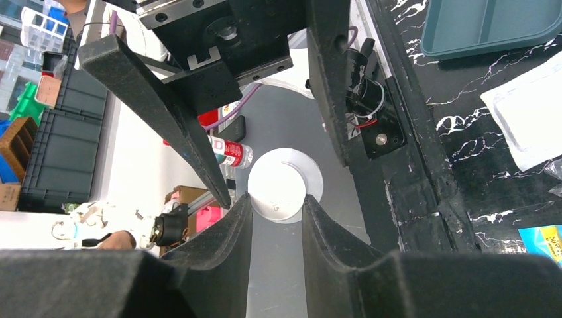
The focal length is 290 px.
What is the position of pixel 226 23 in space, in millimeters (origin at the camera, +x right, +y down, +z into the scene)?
(-31, -77, 158)

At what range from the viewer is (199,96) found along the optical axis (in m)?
0.20

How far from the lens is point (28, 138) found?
69.43 inches

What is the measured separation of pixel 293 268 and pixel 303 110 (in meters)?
0.34

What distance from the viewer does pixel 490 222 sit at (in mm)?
341

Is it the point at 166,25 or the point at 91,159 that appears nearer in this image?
the point at 166,25

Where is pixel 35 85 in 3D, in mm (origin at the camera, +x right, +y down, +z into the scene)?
(-1687, -527, 1948)

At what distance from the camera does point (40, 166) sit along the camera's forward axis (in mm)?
1756

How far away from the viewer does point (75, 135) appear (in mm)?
1940

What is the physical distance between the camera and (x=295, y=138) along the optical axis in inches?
25.51

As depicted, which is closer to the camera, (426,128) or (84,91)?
(426,128)

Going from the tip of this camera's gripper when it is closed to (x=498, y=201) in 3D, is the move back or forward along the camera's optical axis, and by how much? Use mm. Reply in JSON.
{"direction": "forward", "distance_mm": 189}

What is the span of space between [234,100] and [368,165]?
0.34m

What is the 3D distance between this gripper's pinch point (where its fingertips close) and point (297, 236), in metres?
0.46

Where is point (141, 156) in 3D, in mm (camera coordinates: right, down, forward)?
(-1052, -44, 2149)

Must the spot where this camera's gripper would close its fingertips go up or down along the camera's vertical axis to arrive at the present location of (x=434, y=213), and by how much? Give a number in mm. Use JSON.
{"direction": "down", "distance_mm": 52}

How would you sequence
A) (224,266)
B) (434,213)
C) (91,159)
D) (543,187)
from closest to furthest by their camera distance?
(224,266), (543,187), (434,213), (91,159)

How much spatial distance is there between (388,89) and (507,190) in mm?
234

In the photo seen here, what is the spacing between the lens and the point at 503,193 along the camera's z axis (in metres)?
0.34

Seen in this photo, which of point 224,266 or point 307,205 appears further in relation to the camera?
point 307,205

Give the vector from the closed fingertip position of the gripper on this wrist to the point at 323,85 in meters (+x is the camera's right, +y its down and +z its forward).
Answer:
(0.026, -0.063, 0.018)

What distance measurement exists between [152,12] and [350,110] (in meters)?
0.36

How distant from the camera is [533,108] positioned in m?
0.32

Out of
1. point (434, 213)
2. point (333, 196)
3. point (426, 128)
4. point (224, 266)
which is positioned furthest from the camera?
point (333, 196)

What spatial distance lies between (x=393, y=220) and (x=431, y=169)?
3.63 inches

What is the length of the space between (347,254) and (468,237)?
36.6cm

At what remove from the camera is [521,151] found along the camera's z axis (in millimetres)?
324
